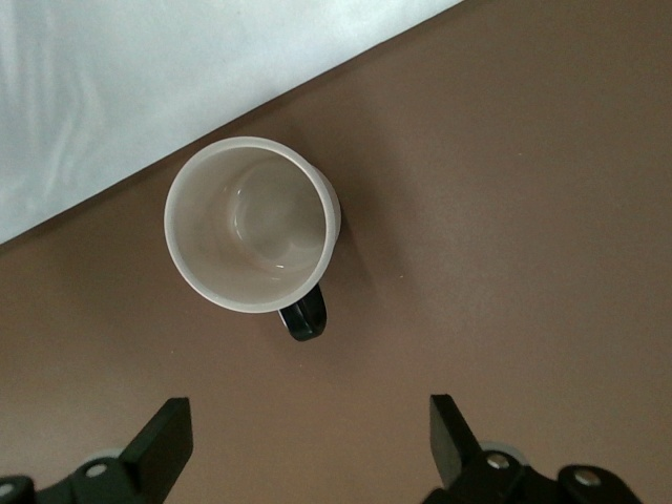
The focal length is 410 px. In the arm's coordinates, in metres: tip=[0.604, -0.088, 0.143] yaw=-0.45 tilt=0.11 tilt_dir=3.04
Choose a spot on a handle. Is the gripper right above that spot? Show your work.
Handle: at (305, 317)
Where the gripper would land: (342, 303)
Offset right in the picture ~ -0.018 m
Offset up in the picture ~ 0.009 m (as if seen from straight overhead; perspective puts the point's pixel below the landing spot)
Picture right, in the arm's axes = (cos(yaw), sin(yaw)) = (cos(-0.45), sin(-0.45)) = (0.900, -0.435)
Picture up, in the arm's axes = (-sin(yaw), cos(yaw)) = (0.435, 0.900)
Move = offset right * picture right + offset up * picture up = -0.018 * (0.900, -0.435) + 0.009 * (0.435, 0.900) = (-0.012, 0.016) m
Target = tip + move = (0.604, -0.088) + (-0.012, 0.016) = (0.592, -0.072) m
Length of the move = sqrt((-0.012)**2 + 0.016**2) = 0.02000 m
Lined up (within 0.02 m)? 0.02000 >= 0.02, so no
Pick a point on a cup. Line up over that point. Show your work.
Cup: at (253, 214)
Where the gripper would land: (342, 303)
Offset right in the picture ~ -0.067 m
Offset up in the picture ~ 0.067 m
Picture right, in the arm's axes = (cos(yaw), sin(yaw)) = (cos(-0.45), sin(-0.45)) = (0.900, -0.435)
Picture up, in the arm's axes = (-sin(yaw), cos(yaw)) = (0.435, 0.900)
Move = offset right * picture right + offset up * picture up = -0.067 * (0.900, -0.435) + 0.067 * (0.435, 0.900) = (-0.031, 0.089) m
Target = tip + move = (0.604, -0.088) + (-0.031, 0.089) = (0.573, 0.001) m
Length of the move = sqrt((-0.031)**2 + 0.089**2) = 0.094 m
Already lined up (within 0.02 m)? 0.094 >= 0.02, so no
